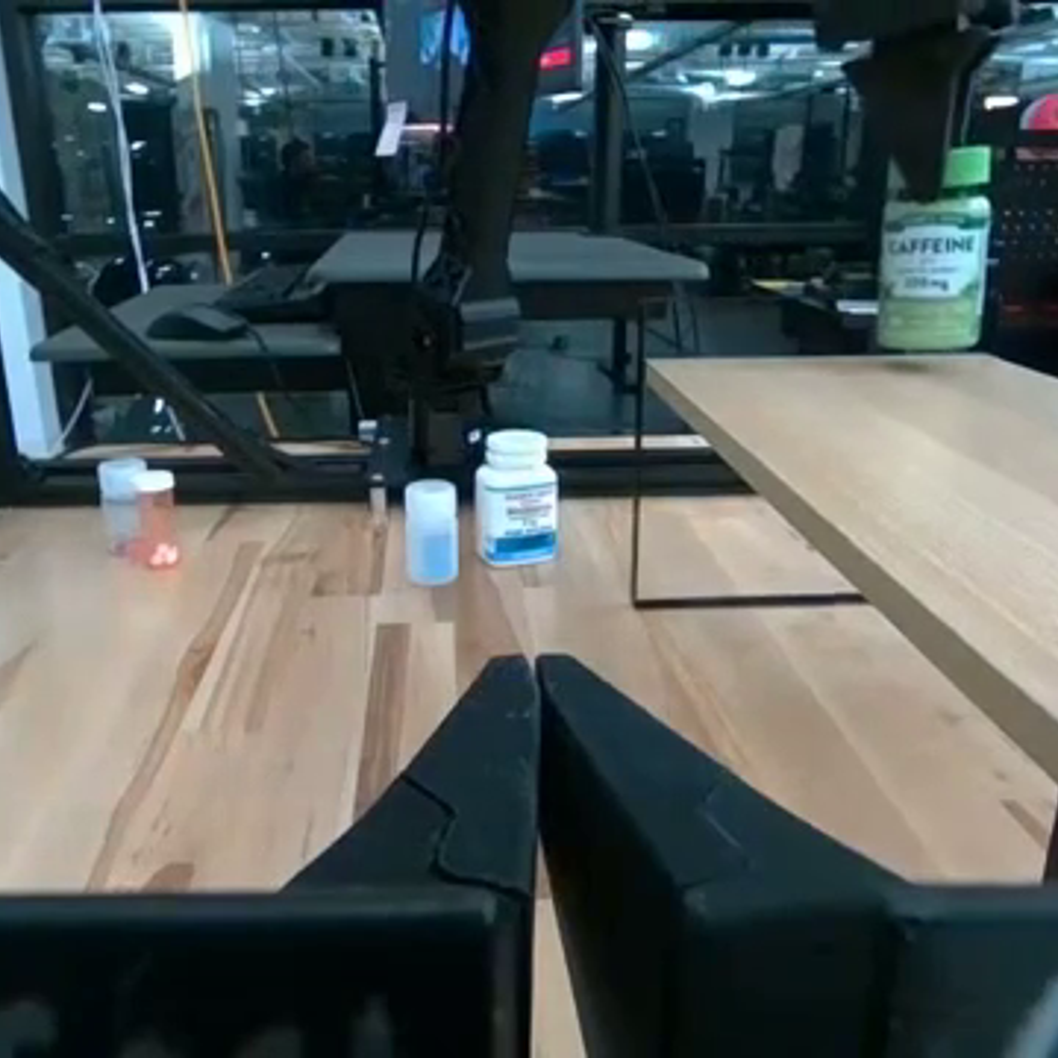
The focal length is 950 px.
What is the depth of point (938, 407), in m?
0.409
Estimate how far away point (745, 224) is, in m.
3.439
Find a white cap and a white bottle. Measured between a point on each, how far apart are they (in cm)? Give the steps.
White cap: at (119, 471), depth ≈ 63.4 cm
White bottle: at (515, 483), depth ≈ 60.4 cm
Offset across the image ≈ 26.3 cm
Depth offset = 63.4 - 60.4 = 3.0 cm
Total distance = √(offset across the image² + depth offset²) = √(26.3² + 3.0²) = 26.5 cm
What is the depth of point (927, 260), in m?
0.462
